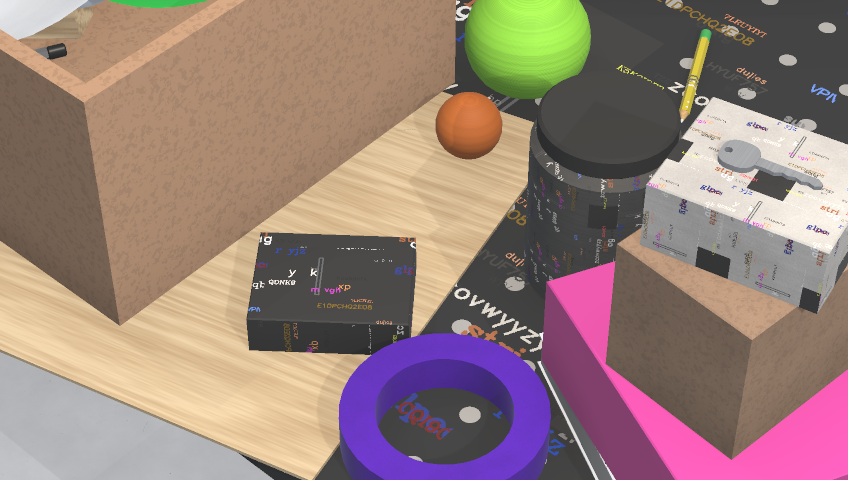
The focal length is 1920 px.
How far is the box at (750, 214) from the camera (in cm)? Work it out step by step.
True size ≈ 8.3 cm
Opposite edges: (726, 277), (786, 123)
Size in pixels = √((786 - 726)² + (277 - 123)²) = 165 px
Depth = focal length · true size / size in pixels = 1920 · 8.3 / 165 = 96.6 cm
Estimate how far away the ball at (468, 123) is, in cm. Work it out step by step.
True size ≈ 4.1 cm
Opposite edges: (468, 92), (468, 158)
Size in pixels = 158 - 92 = 66 px
Depth = focal length · true size / size in pixels = 1920 · 4.1 / 66 = 119.3 cm
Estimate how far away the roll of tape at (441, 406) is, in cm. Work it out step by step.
True size ≈ 11.5 cm
Opposite edges: (339, 406), (549, 406)
Size in pixels = 549 - 339 = 210 px
Depth = focal length · true size / size in pixels = 1920 · 11.5 / 210 = 105.1 cm
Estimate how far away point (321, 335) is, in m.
1.099
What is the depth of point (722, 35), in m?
1.328
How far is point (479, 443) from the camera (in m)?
1.064
